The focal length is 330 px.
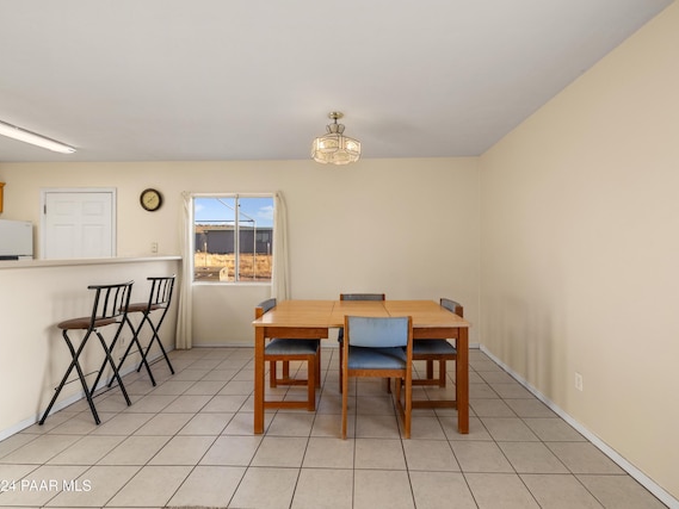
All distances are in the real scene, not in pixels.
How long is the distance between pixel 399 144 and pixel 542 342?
2553 mm

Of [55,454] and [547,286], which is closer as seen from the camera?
[55,454]

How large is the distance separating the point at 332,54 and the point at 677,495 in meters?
3.08

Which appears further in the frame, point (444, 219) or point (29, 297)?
point (444, 219)

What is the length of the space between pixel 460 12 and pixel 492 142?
7.71 feet

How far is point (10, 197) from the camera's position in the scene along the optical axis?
4.73 m

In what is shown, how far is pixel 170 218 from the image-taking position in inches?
183

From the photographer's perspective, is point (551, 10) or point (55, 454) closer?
point (551, 10)

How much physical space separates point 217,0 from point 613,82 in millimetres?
2360

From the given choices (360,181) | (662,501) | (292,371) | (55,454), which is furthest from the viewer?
(360,181)

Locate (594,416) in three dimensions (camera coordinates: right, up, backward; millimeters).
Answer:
(1735, -1100, -2134)

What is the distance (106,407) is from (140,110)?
8.50ft

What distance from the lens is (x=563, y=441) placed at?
219 cm

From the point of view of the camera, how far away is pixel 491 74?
229 centimetres

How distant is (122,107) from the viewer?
2.95 metres

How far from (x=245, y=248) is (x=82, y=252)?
2238mm

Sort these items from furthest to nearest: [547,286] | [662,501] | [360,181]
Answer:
1. [360,181]
2. [547,286]
3. [662,501]

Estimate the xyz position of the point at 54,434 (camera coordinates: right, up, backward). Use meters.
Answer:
(-2.05, -1.30, -2.46)

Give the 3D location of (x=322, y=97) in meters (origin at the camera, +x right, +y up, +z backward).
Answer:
(-0.13, 1.28, -2.66)

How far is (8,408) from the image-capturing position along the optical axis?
243 centimetres

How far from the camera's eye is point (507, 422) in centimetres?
247

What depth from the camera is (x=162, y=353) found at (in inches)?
151

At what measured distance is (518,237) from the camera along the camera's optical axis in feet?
10.5
